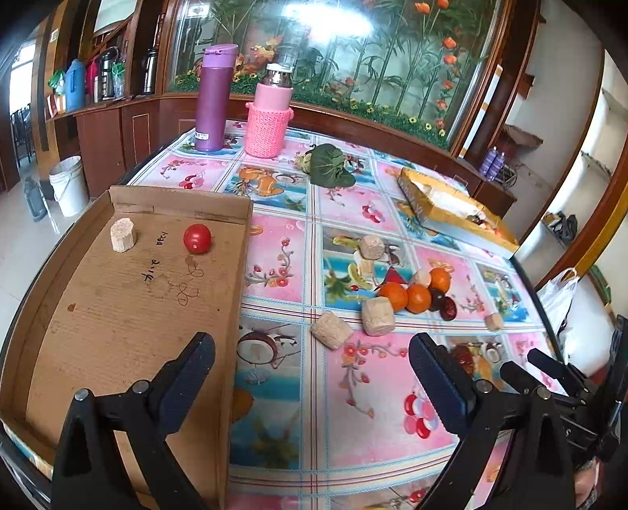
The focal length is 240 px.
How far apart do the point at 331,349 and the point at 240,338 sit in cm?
7.9

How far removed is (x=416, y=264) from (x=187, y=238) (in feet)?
0.95

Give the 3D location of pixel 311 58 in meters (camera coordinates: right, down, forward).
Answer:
(-0.010, -1.048, 0.981)

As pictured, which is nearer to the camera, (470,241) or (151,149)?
(470,241)

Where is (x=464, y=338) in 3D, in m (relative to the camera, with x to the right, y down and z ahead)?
(0.184, 0.101, 0.243)

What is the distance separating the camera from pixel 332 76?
3.471ft

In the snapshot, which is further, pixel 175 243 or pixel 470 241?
pixel 470 241

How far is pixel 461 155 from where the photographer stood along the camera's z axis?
4.579 ft

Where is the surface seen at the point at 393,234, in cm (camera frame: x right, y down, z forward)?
(12.1, -3.2, 35.6)

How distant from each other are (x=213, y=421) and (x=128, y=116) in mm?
1506

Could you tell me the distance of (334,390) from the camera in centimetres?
17.3

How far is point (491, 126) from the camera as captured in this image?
114.4cm

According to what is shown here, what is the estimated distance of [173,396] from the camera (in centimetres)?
6.2

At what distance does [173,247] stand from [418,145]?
4.589 ft

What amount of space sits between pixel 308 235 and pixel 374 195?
0.20 metres

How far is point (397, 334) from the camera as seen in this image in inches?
9.01

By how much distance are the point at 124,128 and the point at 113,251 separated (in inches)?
51.70

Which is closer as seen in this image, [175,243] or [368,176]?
[175,243]

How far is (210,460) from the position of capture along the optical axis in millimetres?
108

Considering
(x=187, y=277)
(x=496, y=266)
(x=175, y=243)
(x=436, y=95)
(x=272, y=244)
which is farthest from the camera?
(x=436, y=95)

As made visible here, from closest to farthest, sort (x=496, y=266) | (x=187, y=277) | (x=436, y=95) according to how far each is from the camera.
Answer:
(x=187, y=277)
(x=496, y=266)
(x=436, y=95)

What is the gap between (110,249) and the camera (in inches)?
7.92

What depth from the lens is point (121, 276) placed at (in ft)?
0.60
